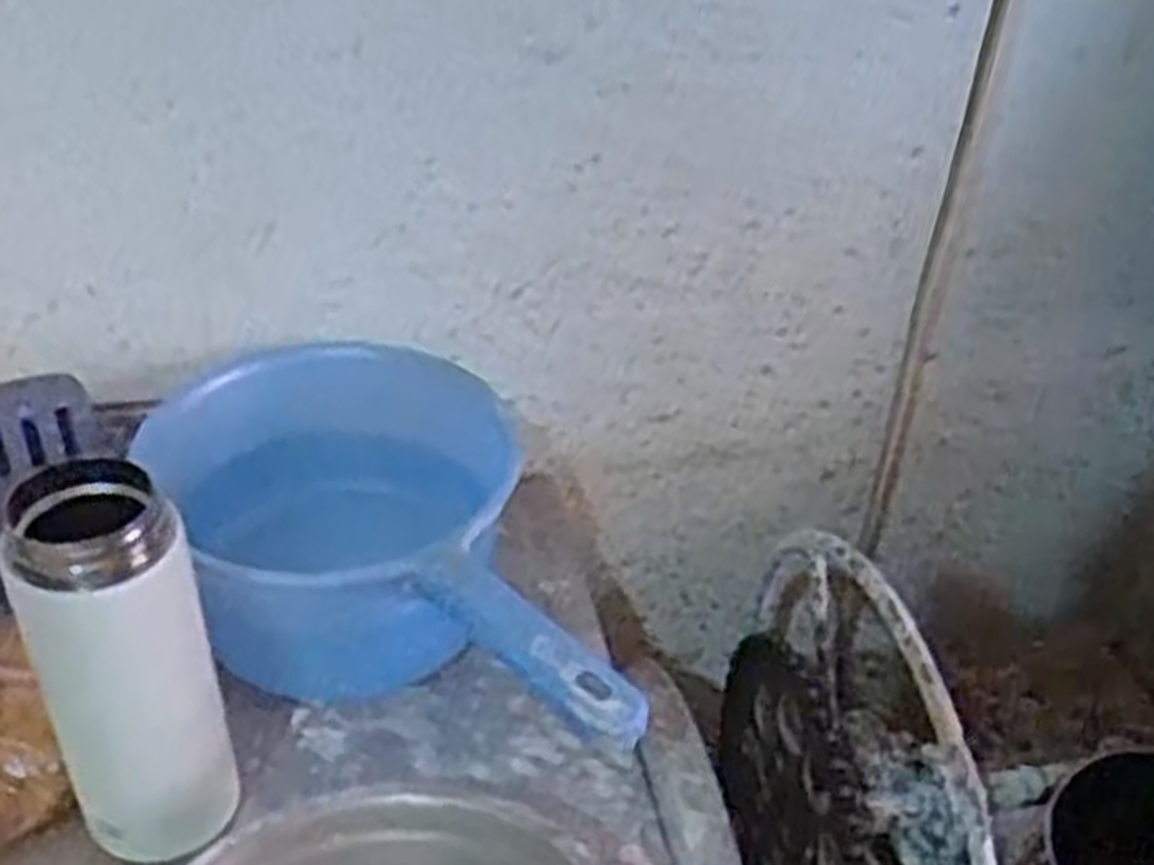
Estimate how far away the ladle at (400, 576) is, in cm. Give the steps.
Opposite edges: (141, 425), (643, 732)
Actual size ≈ 28.3 cm
Size in the image = √((643 - 141)² + (732 - 425)²) = 588 px
Focal length ≈ 1320 px
Distance = focal length · actual size / size in the image = 1320 · 28.3 / 588 = 63.5 cm
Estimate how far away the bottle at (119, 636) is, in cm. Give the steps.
Opposite edges: (59, 462), (188, 856)
Actual size ≈ 16.7 cm
Size in the image = √((188 - 59)² + (856 - 462)²) = 415 px
Distance = focal length · actual size / size in the image = 1320 · 16.7 / 415 = 53.1 cm
